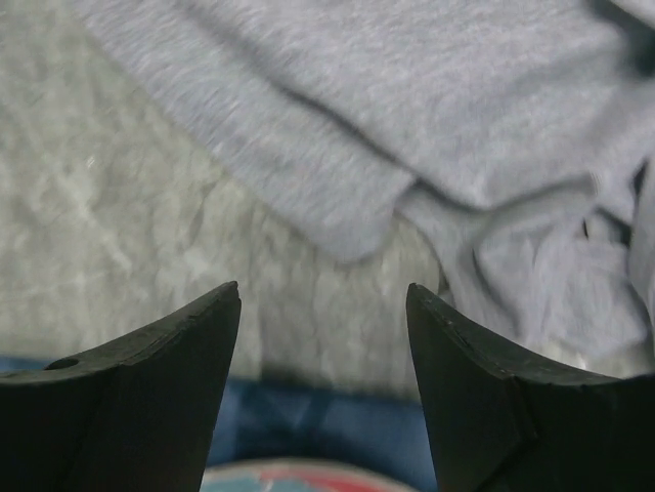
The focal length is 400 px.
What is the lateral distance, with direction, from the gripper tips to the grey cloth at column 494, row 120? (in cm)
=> right 6.8
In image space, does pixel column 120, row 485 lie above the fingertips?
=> no
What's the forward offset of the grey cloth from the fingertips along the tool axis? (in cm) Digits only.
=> 6.0
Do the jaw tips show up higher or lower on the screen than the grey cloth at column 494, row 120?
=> lower
